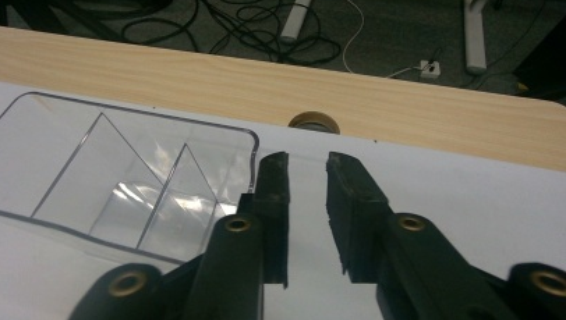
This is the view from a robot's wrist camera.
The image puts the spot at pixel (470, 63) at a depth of 110.3 cm.
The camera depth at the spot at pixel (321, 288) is 19.8 cm.
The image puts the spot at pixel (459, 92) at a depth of 30.4 cm.
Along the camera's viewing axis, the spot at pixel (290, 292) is 19.7 cm out.
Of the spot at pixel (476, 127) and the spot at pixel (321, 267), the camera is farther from the spot at pixel (476, 127).
